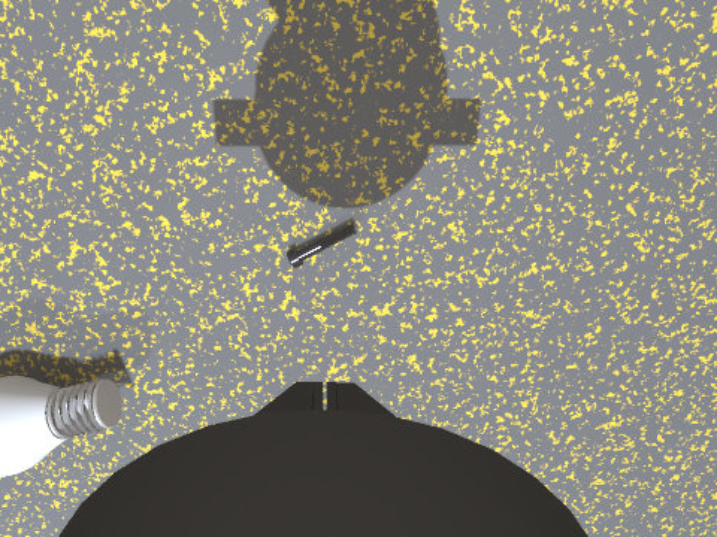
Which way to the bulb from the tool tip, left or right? left
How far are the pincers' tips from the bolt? 12.1 centimetres
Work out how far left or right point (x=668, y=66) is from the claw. right by 14.9 centimetres
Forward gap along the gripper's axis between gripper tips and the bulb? 9.2 centimetres
